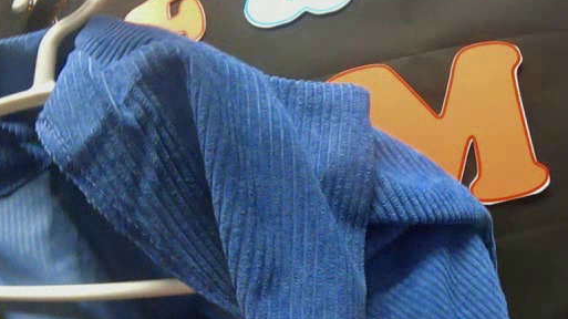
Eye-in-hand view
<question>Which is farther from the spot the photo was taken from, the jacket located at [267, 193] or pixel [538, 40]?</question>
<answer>pixel [538, 40]</answer>
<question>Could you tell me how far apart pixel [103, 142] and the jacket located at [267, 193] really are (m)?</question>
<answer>0.058 m</answer>
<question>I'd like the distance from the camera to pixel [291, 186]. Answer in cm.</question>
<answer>10.7 cm</answer>
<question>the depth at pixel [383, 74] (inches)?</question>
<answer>23.4 in</answer>
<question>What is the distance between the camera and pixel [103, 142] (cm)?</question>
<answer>10.6 cm</answer>
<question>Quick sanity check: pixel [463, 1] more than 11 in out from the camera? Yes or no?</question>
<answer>yes</answer>
